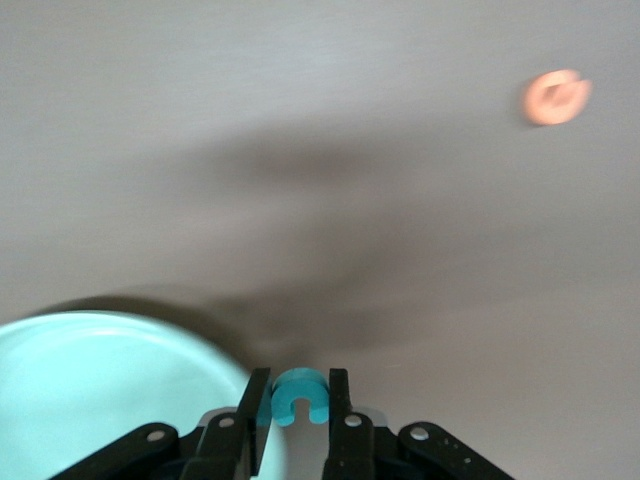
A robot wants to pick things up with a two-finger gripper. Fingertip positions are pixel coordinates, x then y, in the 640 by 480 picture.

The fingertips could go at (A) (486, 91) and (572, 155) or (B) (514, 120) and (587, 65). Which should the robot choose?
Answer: B

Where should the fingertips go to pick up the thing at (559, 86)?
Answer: [[546, 143], [555, 46]]

